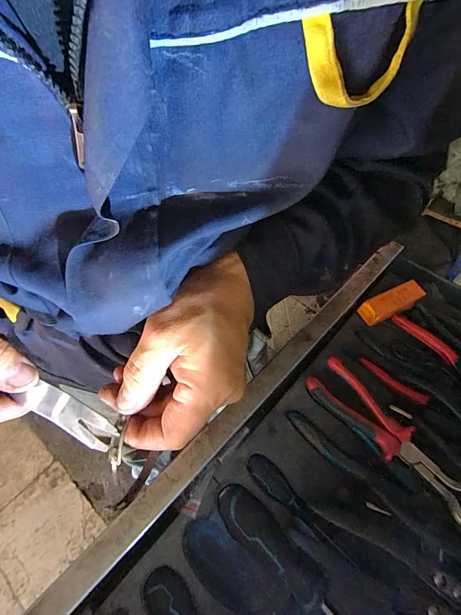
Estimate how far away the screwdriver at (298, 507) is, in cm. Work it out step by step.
Edge pixels: (254, 454), (351, 568)
Physical size across the view ≈ 13.5 cm
Size in the image = √((351 - 254)² + (568 - 454)²) = 150 px
Focal length ≈ 320 px
Distance = focal length · physical size / size in the image = 320 · 13.5 / 150 = 28.8 cm
